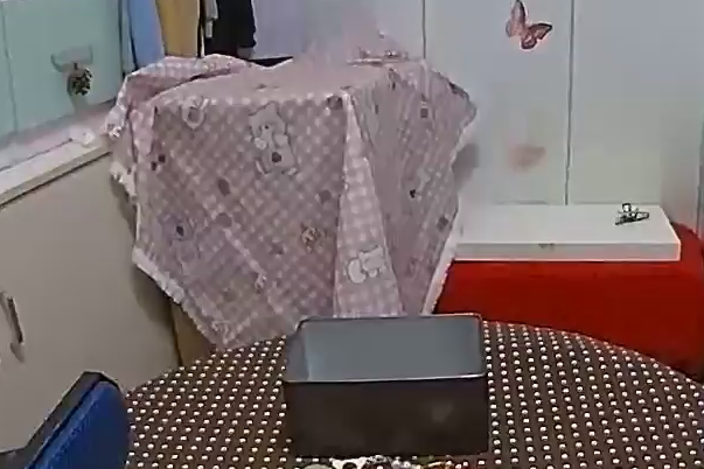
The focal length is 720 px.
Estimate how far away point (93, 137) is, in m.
1.247
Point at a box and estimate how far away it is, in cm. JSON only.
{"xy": [368, 385], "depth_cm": 46.9}
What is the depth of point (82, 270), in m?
1.164
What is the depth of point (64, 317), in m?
1.104
